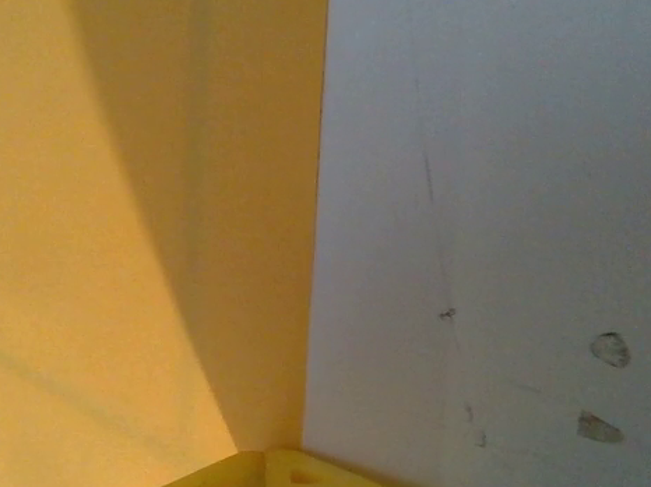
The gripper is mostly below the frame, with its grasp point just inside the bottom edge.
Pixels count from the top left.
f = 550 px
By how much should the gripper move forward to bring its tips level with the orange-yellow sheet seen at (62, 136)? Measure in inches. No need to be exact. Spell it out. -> two inches
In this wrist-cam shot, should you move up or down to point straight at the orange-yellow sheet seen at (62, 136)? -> up
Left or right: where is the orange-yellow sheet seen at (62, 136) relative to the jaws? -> left
